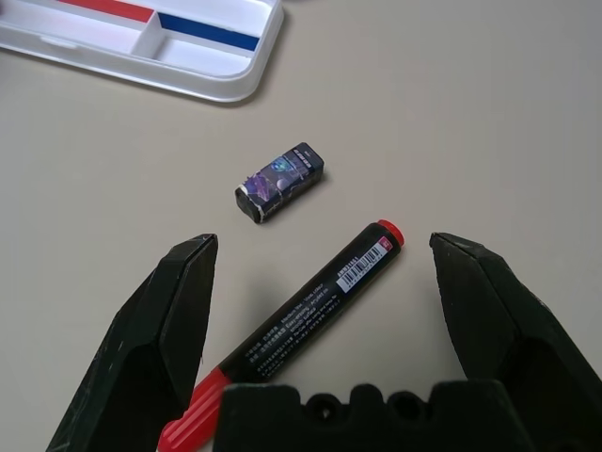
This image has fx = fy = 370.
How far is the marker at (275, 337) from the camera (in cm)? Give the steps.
True size ≈ 1.8 cm
Endpoints: (263, 324), (294, 356)
Size in pixels = √((294 − 263)² + (356 − 324)²) = 45 px
Depth = focal length × true size / size in pixels = 370 × 1.8 / 45 = 14.8 cm
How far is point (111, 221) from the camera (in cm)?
16.6
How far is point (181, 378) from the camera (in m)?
0.09
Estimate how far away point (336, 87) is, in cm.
20.7
